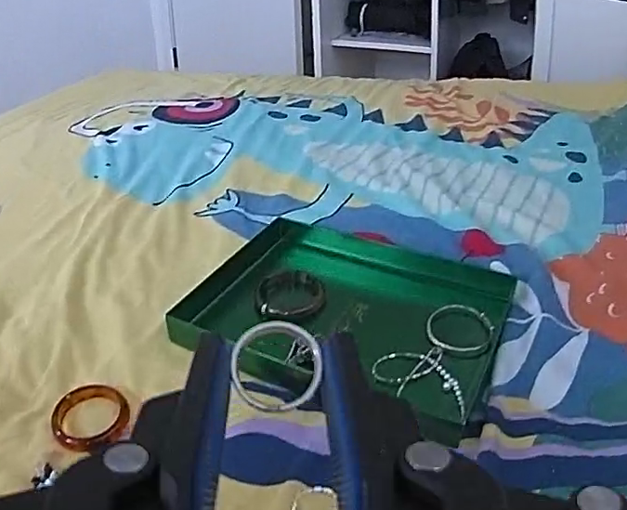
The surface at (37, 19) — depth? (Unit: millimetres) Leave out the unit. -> 2007
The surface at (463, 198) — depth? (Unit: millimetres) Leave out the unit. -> 780
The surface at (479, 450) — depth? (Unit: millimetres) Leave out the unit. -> 423
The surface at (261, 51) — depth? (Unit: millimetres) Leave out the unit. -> 2352
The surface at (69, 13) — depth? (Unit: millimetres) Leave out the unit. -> 2154
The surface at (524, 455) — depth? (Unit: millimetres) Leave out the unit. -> 420
